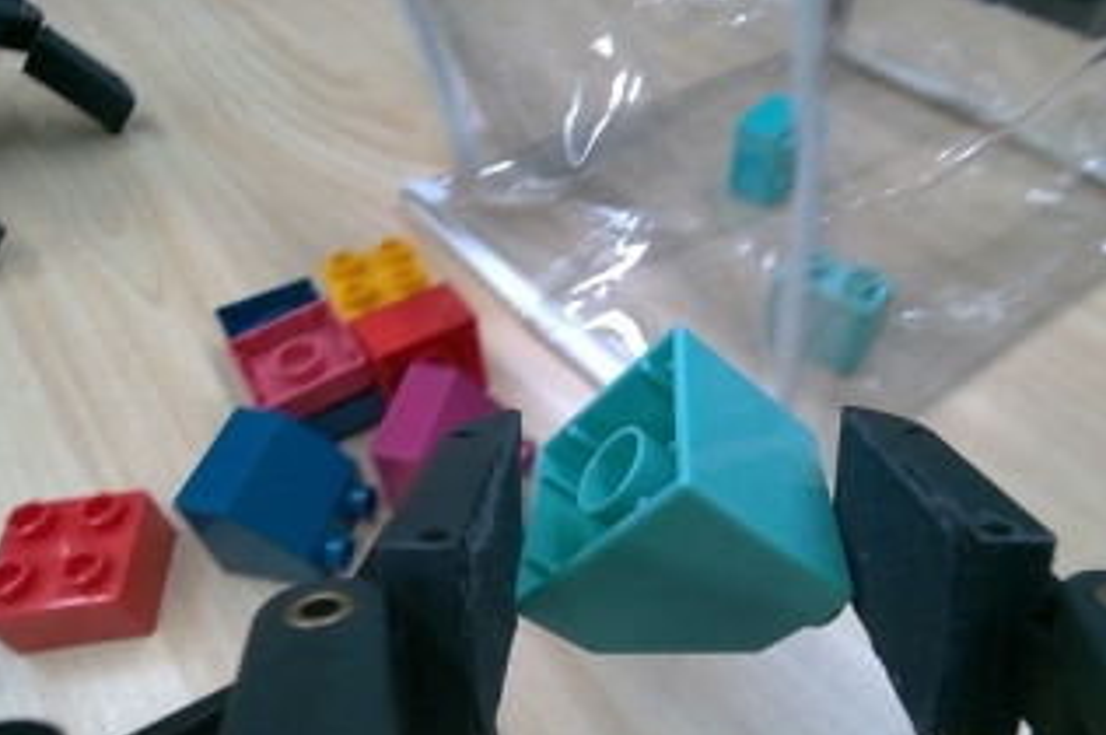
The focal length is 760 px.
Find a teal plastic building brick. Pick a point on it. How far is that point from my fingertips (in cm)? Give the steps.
Where the fingertips would meet: pixel (678, 471), depth: about 11.2 cm
Teal plastic building brick: pixel (761, 176), depth: about 30.1 cm
Forward = object depth - fingertip depth = 30.1 - 11.2 = 18.9 cm
Right of the fingertips: about 4.8 cm
Down from the fingertips: about -10.3 cm
Total distance = sqrt(forward^2 + right^2 + down^2) = sqrt(18.9^2 + 4.8^2 + (-10.3)^2) = 22.1 cm
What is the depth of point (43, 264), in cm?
27.8
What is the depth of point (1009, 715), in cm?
7.3
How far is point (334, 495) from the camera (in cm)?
19.3
